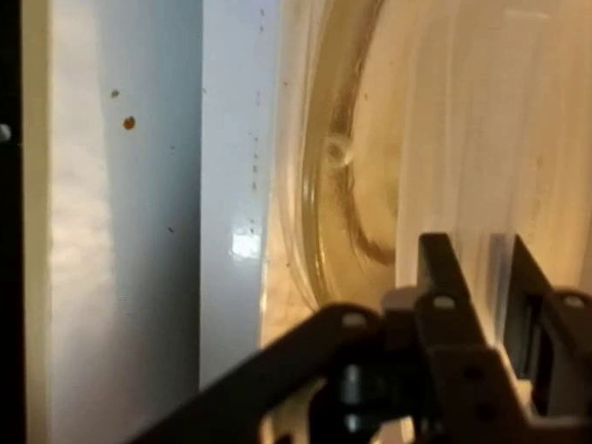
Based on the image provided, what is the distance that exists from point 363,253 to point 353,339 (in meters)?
0.171

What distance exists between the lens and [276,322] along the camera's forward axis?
0.271 m

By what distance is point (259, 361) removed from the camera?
4.32 inches

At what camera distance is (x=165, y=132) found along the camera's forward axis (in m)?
0.275

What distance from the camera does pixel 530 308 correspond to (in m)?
0.132

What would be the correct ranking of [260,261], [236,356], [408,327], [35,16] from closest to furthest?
[408,327], [35,16], [260,261], [236,356]

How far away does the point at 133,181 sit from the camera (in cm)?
27.1

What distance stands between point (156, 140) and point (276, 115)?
0.218 feet

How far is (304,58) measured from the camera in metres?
0.227

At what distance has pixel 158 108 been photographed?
0.876 feet

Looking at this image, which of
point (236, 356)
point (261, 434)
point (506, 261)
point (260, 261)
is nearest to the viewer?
point (261, 434)

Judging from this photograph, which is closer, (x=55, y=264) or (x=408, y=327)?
(x=408, y=327)

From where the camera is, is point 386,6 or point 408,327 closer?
point 408,327

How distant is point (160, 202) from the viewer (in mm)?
287

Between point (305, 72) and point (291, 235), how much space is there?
2.56 inches

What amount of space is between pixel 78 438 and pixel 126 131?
0.459 ft

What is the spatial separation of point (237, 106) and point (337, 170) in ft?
0.162

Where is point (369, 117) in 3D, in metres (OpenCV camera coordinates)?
(0.030, -0.043, 0.258)

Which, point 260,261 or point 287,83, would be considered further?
point 260,261

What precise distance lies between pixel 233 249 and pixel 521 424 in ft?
0.608

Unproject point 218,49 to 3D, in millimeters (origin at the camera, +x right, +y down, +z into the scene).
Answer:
(-28, -63, 233)

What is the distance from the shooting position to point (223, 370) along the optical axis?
0.963ft

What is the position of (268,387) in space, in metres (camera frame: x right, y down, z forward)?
(-0.004, 0.026, 0.102)
